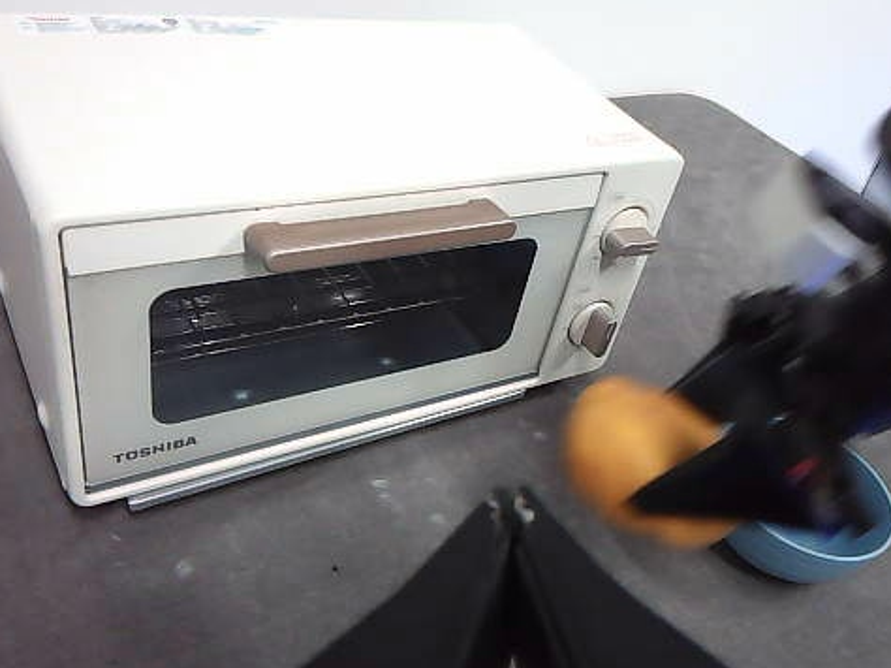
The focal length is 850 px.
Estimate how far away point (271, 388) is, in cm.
47.2
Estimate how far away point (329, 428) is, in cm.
52.3
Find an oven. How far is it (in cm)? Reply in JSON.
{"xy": [311, 249], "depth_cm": 38.5}
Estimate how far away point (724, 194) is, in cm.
101.9
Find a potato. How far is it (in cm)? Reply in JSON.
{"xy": [632, 454], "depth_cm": 41.0}
